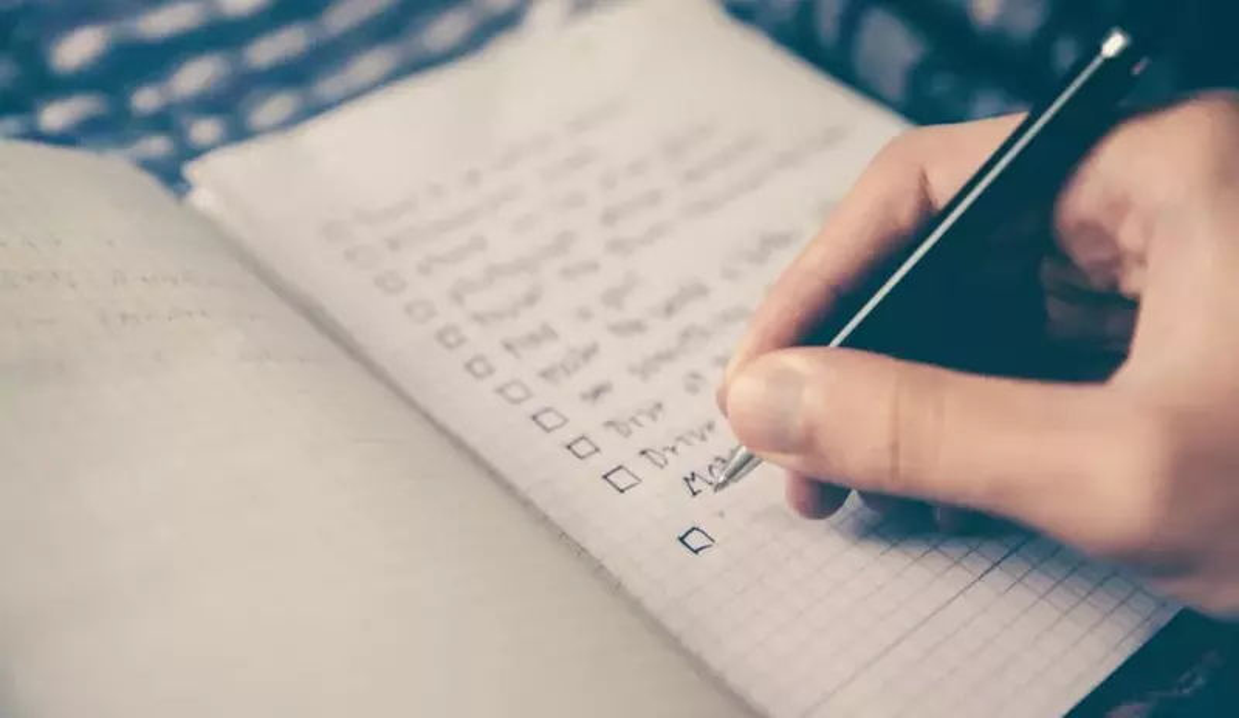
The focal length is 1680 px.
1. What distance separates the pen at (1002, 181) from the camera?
I'd say 0.302 m.
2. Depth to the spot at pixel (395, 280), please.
The depth is 0.372 m.
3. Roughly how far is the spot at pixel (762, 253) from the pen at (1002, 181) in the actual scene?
Straight line: 0.087 m.
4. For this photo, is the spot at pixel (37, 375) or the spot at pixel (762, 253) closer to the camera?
The spot at pixel (37, 375), by the look of it.
